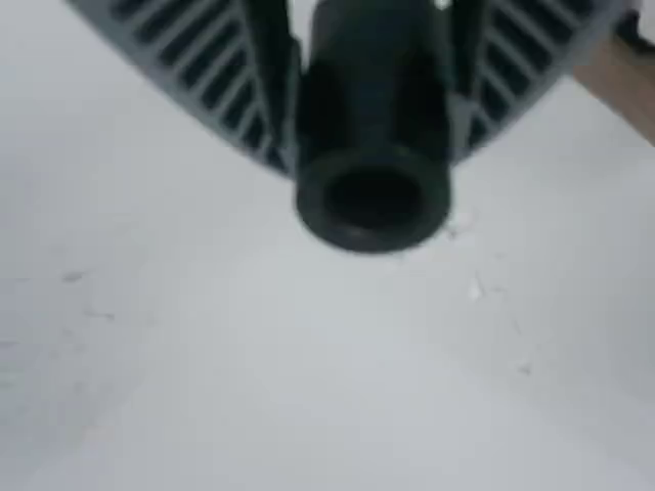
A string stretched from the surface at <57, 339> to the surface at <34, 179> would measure 4in.
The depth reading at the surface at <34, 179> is 9in.
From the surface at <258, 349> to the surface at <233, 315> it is 1in.
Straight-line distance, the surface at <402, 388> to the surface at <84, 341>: 7in.
